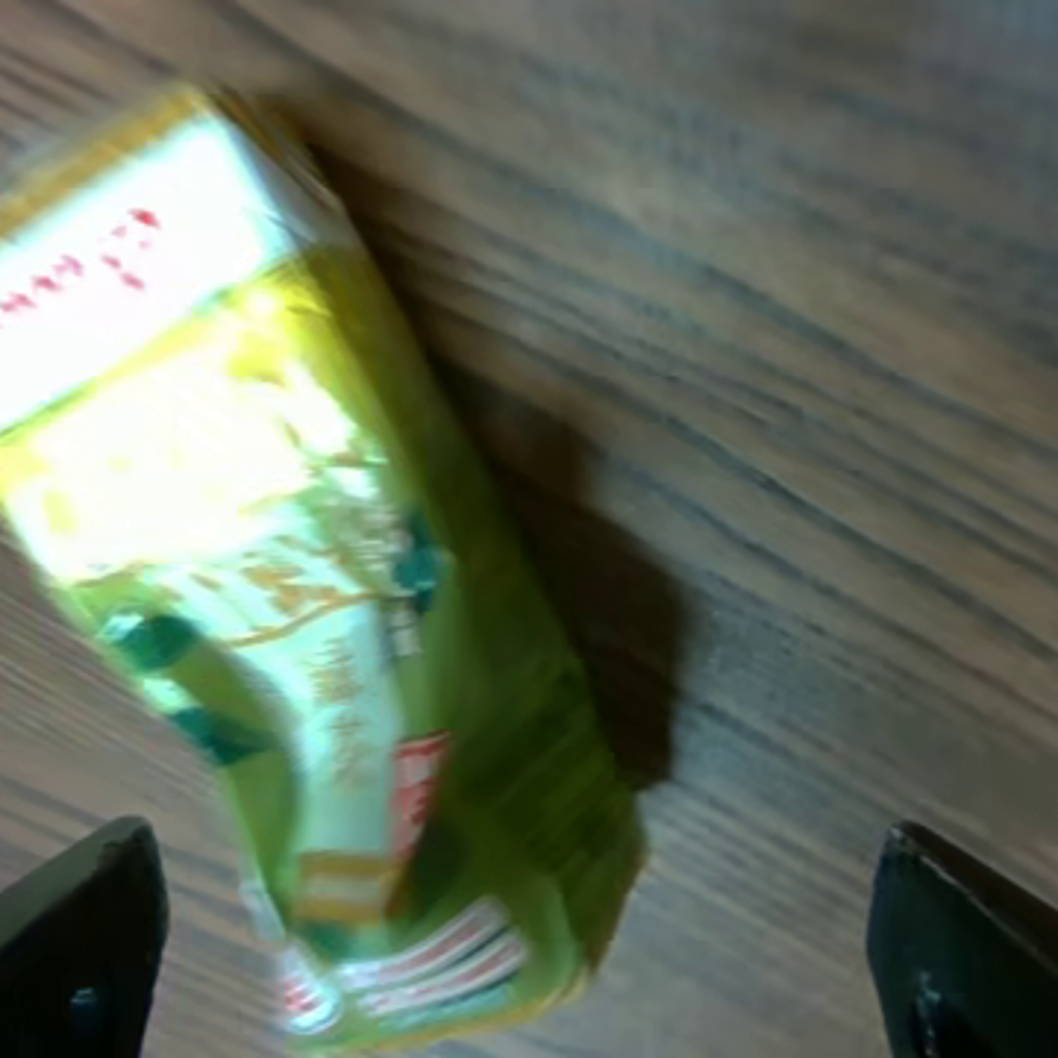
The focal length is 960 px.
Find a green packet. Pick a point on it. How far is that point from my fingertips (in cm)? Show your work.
Where the fingertips would meet: pixel (509, 875), depth ≈ 9.5 cm
Green packet: pixel (145, 324), depth ≈ 10.2 cm
Ahead = object depth - fingertip depth = 10.2 - 9.5 = 0.7 cm
Right of the fingertips ≈ -3.9 cm
Down from the fingertips ≈ -5.6 cm
Total distance = √(ahead² + right² + down²) = √(0.7² + (-3.9)² + (-5.6)²) = 6.9 cm
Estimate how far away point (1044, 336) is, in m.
0.12
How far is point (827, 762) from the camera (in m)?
0.15
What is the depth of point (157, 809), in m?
0.21
